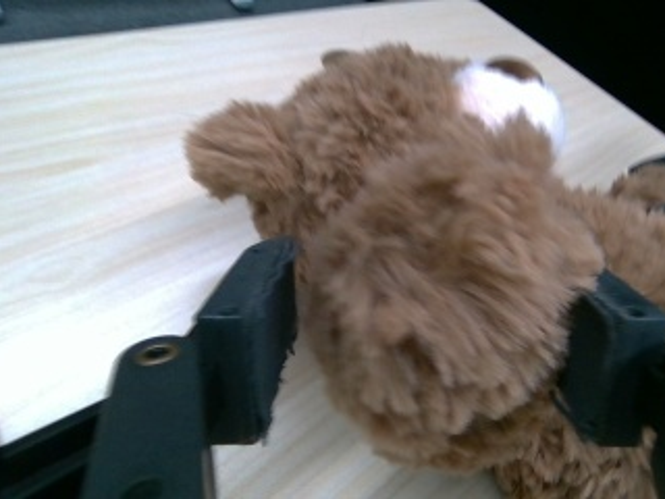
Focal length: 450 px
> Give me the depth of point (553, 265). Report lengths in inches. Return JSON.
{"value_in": 3.0}
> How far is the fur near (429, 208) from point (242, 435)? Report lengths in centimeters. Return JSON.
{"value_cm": 5.1}
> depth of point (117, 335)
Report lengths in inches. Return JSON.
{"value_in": 7.7}
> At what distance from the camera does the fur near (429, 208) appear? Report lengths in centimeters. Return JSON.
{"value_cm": 8.5}
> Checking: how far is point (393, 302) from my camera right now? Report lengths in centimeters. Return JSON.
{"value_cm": 8.1}
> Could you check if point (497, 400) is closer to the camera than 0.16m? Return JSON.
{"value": true}
